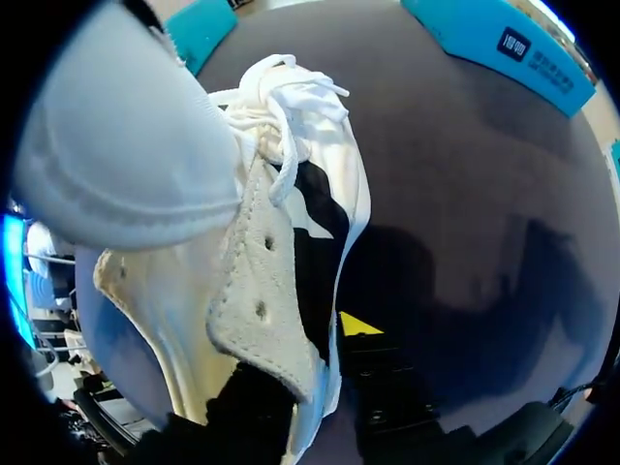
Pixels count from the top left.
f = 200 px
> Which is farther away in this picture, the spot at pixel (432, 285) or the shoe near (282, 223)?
the spot at pixel (432, 285)
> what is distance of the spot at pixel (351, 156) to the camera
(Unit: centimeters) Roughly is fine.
about 10 centimeters
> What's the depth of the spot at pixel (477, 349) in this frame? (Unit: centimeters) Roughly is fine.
about 12 centimeters
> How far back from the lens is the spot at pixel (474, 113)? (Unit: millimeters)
about 141 millimeters
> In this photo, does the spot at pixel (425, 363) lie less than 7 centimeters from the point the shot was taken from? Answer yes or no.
no
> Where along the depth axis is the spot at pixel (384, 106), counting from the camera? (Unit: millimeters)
about 157 millimeters
